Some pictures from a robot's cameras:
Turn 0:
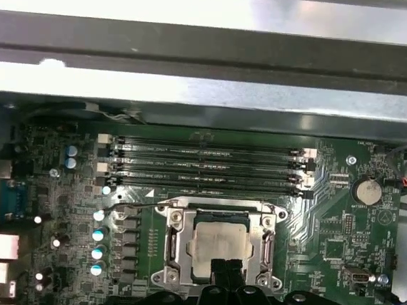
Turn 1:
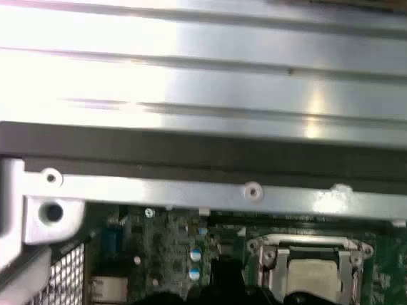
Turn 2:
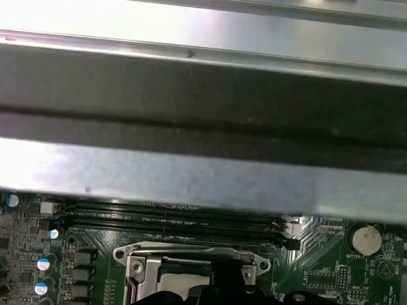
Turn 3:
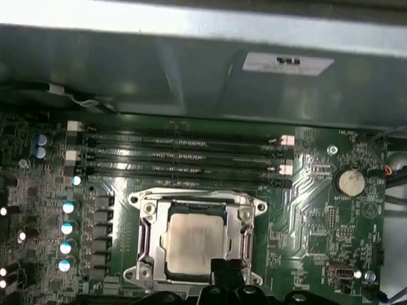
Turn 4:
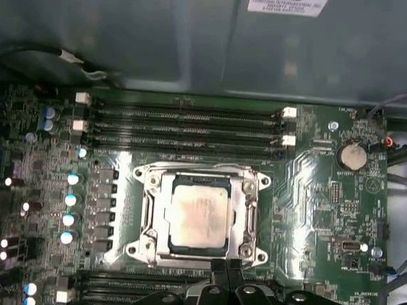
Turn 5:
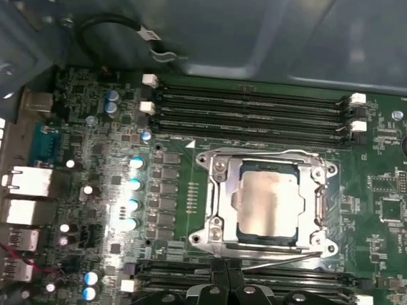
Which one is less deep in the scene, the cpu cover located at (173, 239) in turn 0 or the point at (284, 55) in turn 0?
The point at (284, 55) in turn 0.
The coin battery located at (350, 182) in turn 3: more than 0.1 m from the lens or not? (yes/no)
Yes.
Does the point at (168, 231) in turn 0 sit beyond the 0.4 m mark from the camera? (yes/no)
No.
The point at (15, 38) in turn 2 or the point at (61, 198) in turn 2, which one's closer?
The point at (61, 198) in turn 2.
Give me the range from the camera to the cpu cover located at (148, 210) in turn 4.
Around 0.203 m.
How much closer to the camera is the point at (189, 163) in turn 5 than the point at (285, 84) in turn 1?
0.044 m.
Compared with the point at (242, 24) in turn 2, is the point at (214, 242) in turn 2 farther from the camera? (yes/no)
No.
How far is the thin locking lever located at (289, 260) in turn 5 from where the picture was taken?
Around 0.188 m.
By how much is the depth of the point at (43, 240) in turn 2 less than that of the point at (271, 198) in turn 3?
0.030 m.
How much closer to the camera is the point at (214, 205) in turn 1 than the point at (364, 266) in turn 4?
0.134 m.
